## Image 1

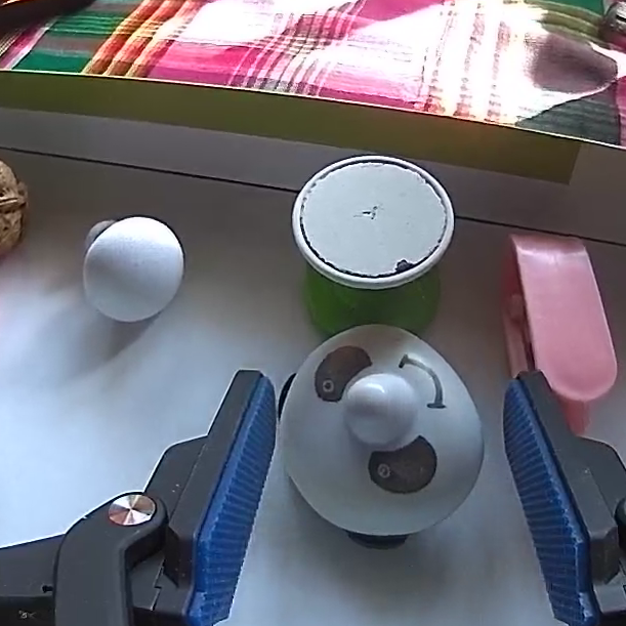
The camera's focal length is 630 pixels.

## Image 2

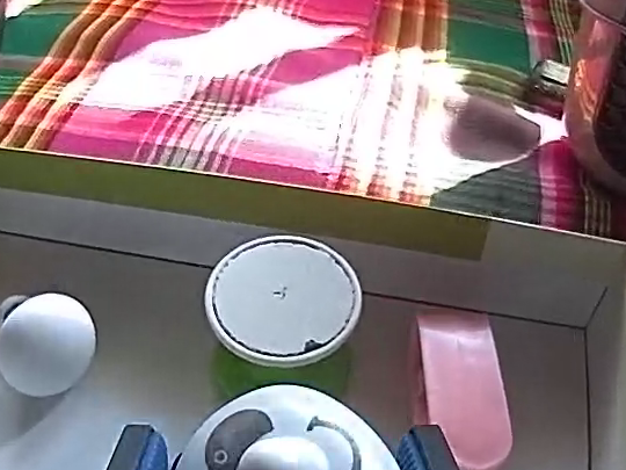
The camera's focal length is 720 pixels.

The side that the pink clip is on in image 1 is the right.
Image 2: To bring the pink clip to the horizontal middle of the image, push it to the left.
